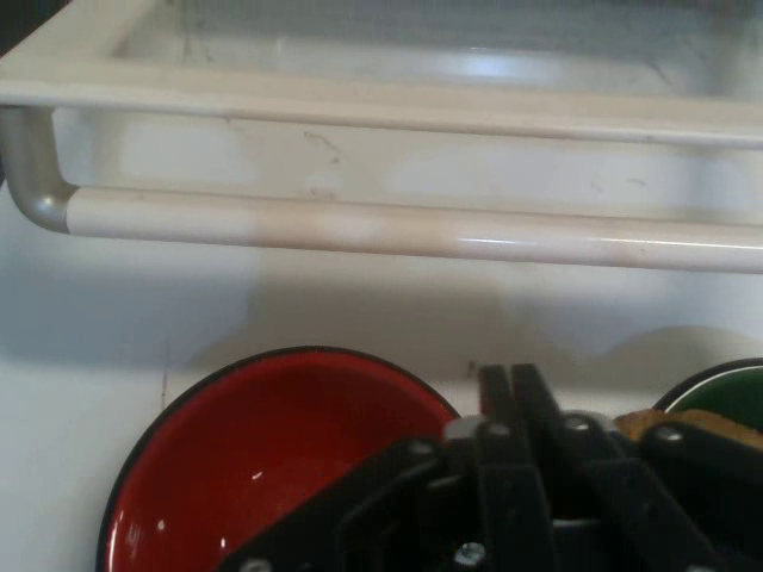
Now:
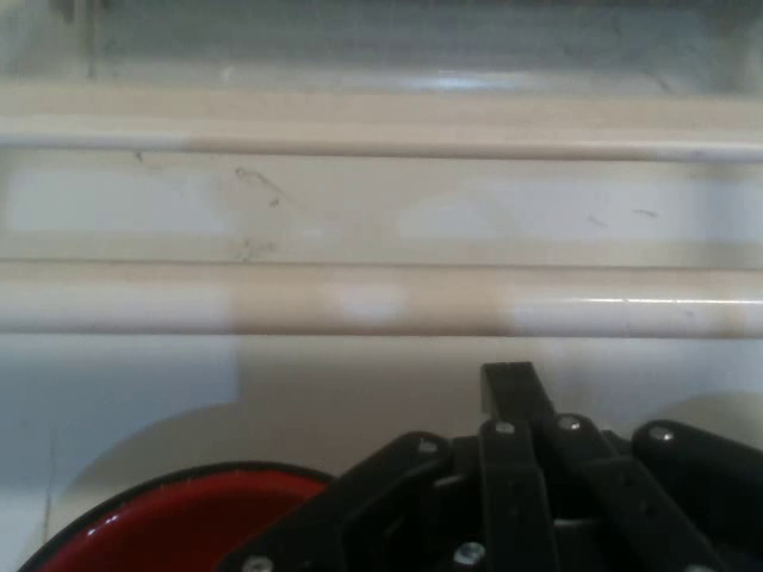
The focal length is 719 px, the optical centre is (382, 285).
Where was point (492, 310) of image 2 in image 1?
[503, 240]
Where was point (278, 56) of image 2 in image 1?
[339, 38]
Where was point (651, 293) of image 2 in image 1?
[615, 234]
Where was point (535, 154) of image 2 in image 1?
[538, 132]
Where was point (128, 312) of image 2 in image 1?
[255, 229]
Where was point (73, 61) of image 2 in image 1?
[172, 36]
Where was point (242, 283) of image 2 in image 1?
[332, 213]
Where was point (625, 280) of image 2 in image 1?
[598, 224]
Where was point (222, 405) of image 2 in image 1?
[292, 316]
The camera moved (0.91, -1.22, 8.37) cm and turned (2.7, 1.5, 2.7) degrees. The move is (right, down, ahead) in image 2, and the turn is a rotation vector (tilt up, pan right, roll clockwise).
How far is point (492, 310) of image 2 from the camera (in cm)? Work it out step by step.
Same point in image 1: (503, 240)
Lens distortion: small
With the camera's turn undone = (503, 240) rotated by (-2.7, -1.5, -2.7) degrees = (482, 269)
Disparity in y = 269 - 310 = -41 px
Pixels from centre = 269 - 285 = -16 px
Depth = (focal length · move down - pixels from centre · move ahead) / disparity = (719 · (-1.22) - (-16) · 8.37) / (-41) = (-877.18 - (-133.92)) / (-41) = -743.26 / (-41) = 18.1 cm
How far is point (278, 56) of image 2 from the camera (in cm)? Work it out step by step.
Same point in image 1: (339, 38)
Lens distortion: small
With the camera's turn undone = (339, 38) rotated by (-2.7, -1.5, -2.7) degrees = (310, 78)
Disparity in x = 310 - 278 = 32 px
Pixels from centre = 310 - 382 = -72 px
Depth = (focal length · move right - pixels from centre · move ahead) / disparity = (719 · 0.91 - (-72) · 8.37) / 32 = (654.29 - (-602.64)) / 32 = 1256.93 / 32 = 39.3 cm
